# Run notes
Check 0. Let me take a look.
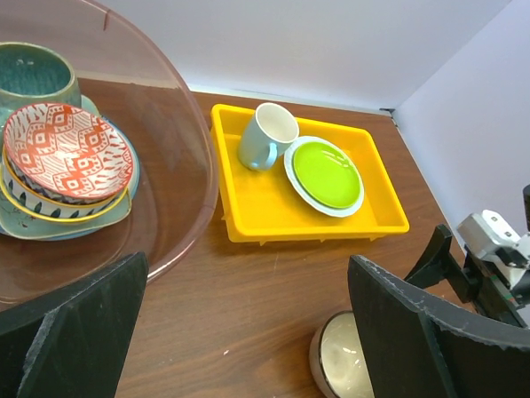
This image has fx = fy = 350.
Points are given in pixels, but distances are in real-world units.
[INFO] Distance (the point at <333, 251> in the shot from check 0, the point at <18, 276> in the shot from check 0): 0.476 m
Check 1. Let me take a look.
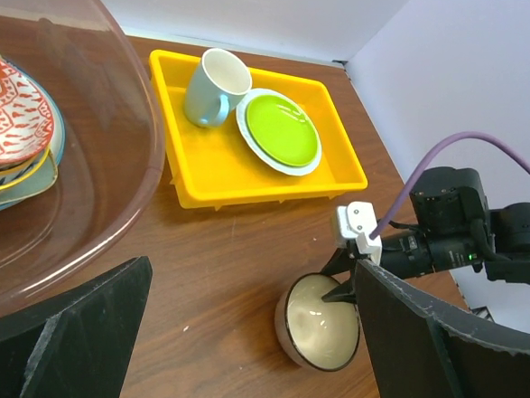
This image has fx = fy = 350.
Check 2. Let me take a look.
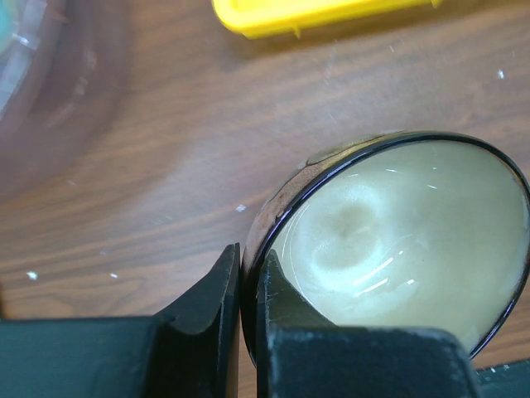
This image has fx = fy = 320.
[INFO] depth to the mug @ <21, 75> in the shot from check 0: 0.411 m
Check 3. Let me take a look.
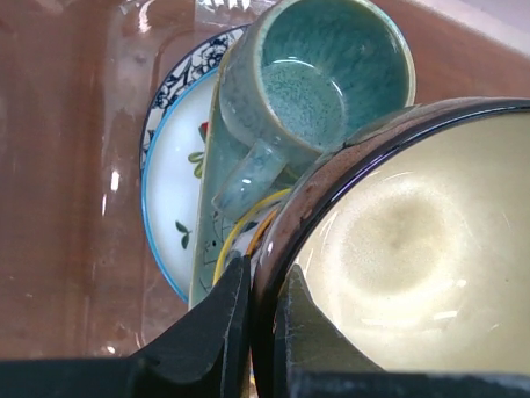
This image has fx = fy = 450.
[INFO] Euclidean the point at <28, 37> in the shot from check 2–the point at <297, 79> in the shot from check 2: 0.227 m
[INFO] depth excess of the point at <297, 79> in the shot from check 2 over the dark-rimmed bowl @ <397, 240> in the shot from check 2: 0.131 m
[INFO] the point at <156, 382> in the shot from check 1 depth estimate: 0.387 m
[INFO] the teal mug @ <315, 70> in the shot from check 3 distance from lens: 0.303 m
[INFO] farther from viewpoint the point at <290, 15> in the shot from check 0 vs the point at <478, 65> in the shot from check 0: The point at <478, 65> in the shot from check 0
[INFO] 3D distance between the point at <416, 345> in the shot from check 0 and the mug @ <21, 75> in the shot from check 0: 0.499 m
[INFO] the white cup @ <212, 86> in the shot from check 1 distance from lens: 0.497 m
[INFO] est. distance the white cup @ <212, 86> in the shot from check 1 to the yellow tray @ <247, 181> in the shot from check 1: 0.162 m
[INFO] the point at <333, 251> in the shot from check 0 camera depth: 0.634 m
